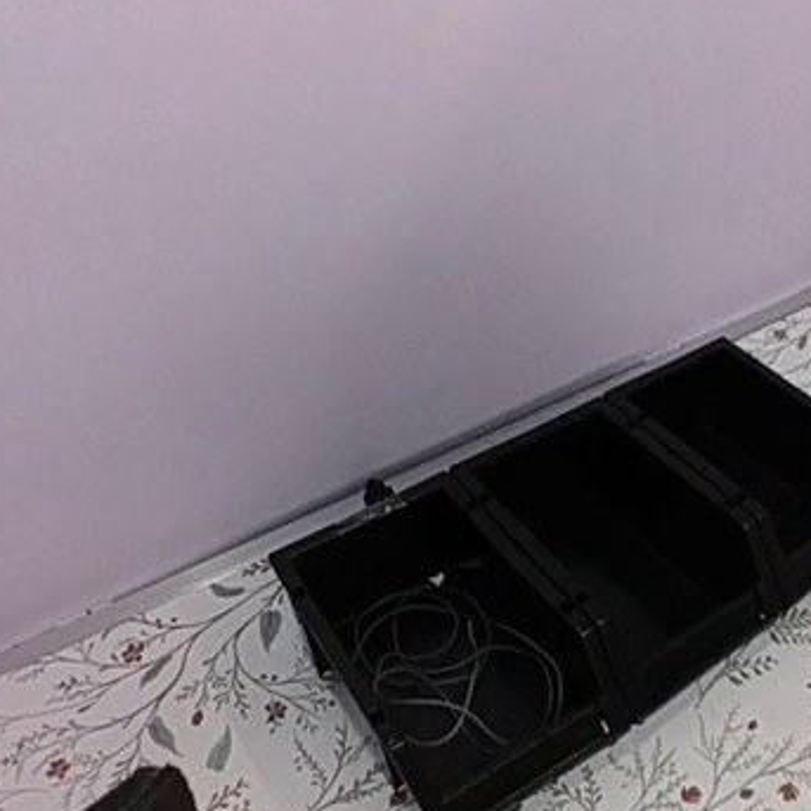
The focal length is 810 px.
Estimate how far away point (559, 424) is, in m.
0.515
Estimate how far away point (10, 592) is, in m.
0.455
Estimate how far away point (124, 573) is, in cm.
50.9
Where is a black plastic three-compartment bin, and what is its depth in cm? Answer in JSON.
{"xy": [436, 601], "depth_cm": 49.7}
